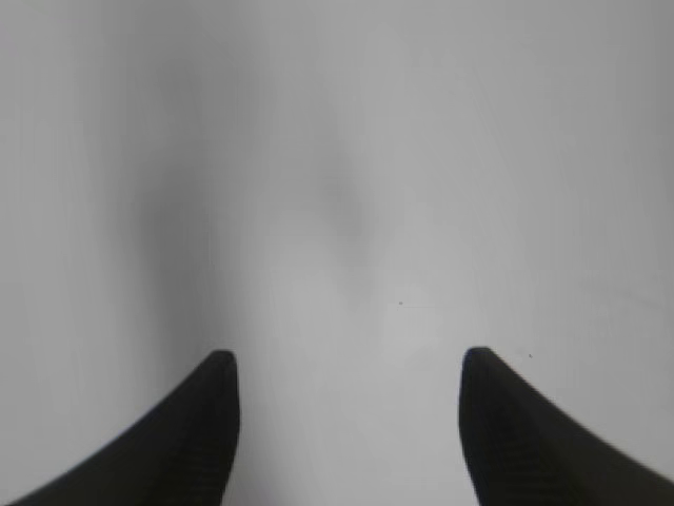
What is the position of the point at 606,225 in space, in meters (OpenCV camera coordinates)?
(0.164, -0.006, 0.319)

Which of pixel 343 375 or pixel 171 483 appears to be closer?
pixel 171 483

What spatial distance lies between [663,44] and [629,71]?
0.086ft

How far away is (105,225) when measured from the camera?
0.317m

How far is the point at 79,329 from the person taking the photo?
32.0 cm

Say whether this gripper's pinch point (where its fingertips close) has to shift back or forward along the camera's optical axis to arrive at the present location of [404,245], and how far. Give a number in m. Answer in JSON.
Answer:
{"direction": "forward", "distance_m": 0.199}

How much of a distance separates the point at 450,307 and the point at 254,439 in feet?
0.482

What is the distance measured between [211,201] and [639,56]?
0.273 meters

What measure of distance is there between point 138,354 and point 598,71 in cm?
32.8

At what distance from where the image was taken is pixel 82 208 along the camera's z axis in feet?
1.037

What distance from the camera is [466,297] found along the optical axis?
0.321m

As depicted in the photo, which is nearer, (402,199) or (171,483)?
(171,483)

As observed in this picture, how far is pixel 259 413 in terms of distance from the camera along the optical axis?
324mm

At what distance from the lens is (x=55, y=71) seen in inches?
12.27

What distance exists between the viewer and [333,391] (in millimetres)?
323

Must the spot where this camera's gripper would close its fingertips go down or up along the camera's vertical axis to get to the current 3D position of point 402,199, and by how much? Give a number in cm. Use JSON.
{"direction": "up", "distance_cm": 5.7}

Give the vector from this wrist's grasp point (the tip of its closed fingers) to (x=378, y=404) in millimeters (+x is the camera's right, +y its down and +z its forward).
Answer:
(23, 70, 204)

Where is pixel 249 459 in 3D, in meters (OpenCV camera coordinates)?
(-0.055, 0.139, 0.325)

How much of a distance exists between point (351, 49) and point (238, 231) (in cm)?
12.9

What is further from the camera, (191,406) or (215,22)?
(215,22)

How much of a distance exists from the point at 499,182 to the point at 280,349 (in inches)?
6.66

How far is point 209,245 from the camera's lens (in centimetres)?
31.8

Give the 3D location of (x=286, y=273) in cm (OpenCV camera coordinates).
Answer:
(-3.1, 2.3, 31.9)

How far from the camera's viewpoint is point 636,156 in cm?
31.7

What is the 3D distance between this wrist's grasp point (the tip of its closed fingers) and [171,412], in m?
0.043
